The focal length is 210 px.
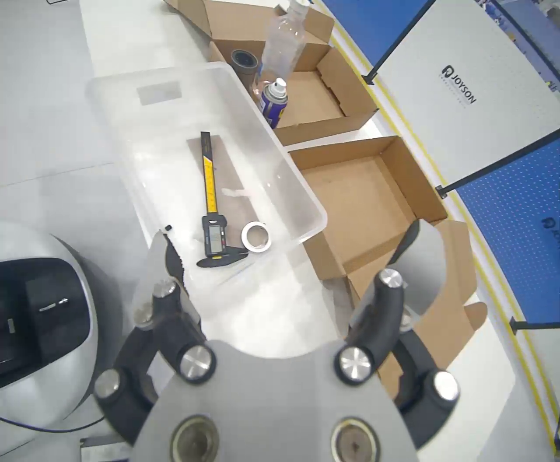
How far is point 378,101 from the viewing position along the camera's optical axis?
2182mm

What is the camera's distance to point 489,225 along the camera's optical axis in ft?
5.920

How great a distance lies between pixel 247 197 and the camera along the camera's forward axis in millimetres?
357

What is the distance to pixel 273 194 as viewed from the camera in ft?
1.172

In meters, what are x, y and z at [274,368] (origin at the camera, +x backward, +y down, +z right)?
(-0.057, 0.041, -0.001)

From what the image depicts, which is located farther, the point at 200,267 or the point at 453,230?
the point at 453,230

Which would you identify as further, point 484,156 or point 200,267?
point 484,156

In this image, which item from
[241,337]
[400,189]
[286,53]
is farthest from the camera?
[400,189]

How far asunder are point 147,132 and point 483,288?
2.550m

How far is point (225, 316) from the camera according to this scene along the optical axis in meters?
0.286

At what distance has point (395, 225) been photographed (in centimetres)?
45.6

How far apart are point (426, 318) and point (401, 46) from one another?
2.626 meters

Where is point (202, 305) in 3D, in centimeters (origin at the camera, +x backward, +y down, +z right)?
(-28.1, 11.2, -10.4)

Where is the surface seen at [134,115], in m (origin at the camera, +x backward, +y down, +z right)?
(-0.301, -0.159, -0.215)

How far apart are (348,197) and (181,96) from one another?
35.1cm

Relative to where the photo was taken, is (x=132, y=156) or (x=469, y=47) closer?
(x=132, y=156)

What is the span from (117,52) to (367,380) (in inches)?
22.90

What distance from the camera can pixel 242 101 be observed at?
322 millimetres

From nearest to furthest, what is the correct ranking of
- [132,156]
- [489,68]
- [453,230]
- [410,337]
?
[410,337] → [132,156] → [453,230] → [489,68]

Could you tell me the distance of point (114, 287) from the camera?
2.688ft

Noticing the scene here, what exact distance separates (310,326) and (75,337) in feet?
2.155

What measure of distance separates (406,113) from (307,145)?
2300 mm

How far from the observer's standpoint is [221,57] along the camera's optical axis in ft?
1.174
